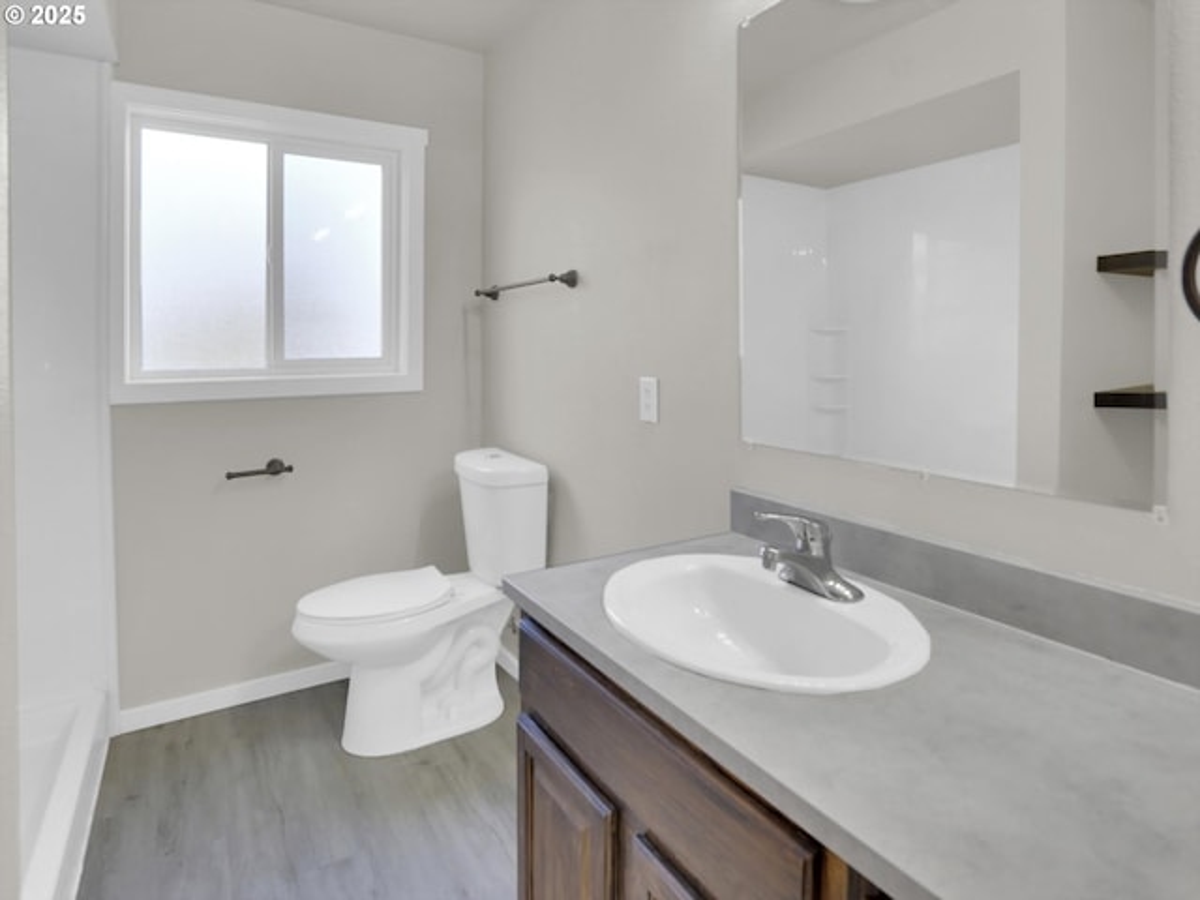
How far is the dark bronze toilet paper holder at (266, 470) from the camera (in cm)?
261.1
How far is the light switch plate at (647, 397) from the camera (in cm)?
195.5
